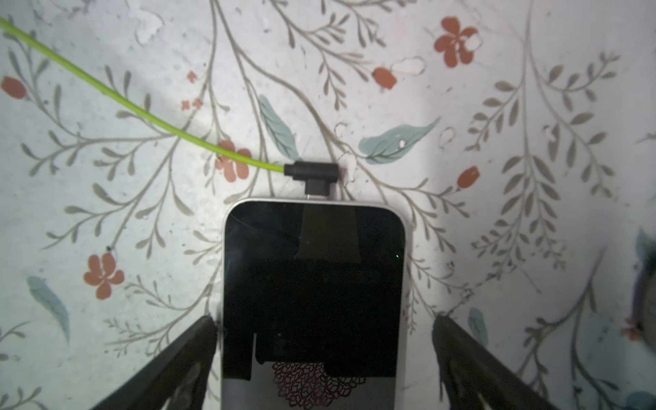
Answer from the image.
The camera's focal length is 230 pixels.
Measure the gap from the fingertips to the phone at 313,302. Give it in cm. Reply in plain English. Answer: About 1.3 cm from the phone at 313,302.
